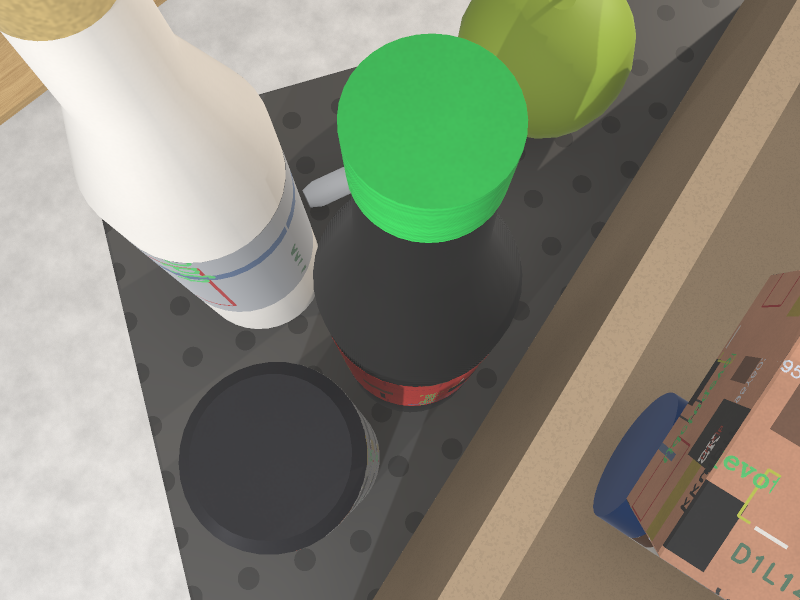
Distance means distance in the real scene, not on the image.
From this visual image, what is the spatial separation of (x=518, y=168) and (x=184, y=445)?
0.227 metres

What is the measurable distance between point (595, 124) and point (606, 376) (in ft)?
0.765

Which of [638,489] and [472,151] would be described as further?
[638,489]

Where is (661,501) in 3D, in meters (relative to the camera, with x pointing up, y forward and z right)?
(-0.065, 0.224, 0.084)

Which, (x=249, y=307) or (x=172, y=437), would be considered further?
(x=172, y=437)

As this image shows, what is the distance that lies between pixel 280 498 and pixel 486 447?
0.270 ft

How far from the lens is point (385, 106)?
11.0 cm

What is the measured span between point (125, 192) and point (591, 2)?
0.690 feet

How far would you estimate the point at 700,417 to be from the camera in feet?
0.774

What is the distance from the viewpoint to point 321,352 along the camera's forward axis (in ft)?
1.096

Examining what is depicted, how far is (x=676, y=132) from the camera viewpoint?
283 mm

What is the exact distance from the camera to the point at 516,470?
0.157 m

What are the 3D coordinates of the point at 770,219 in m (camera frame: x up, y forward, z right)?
(0.040, 0.346, 0.184)

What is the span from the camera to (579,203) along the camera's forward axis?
0.351 meters

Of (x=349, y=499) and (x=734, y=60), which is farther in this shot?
(x=734, y=60)

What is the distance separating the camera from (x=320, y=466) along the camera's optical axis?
0.192 metres

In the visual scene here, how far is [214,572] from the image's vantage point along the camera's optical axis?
0.312m
